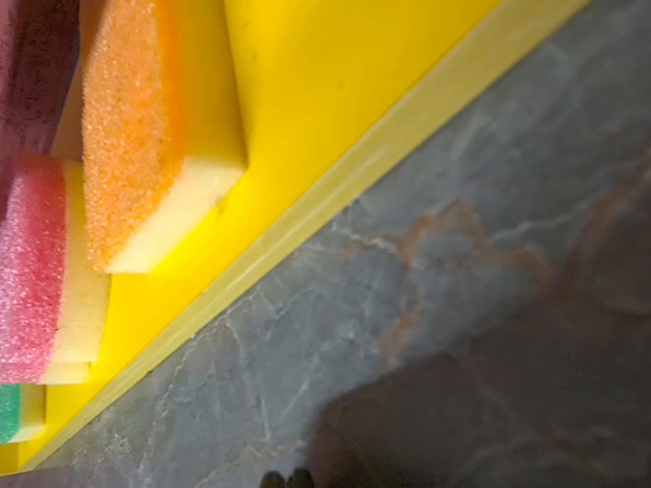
What depth would a depth sensor at the camera report for the spot at pixel (546, 400) in m? A rough figure will do.
0.06
quick check: the spot at pixel (300, 223) or the spot at pixel (177, 459) closer to cam?
spot at pixel (300, 223)
What depth does the camera see the spot at pixel (211, 168) at in m? A rough figure will do.
0.10
What is the depth value of the spot at pixel (387, 370) in m? A rough figure will do.
0.09
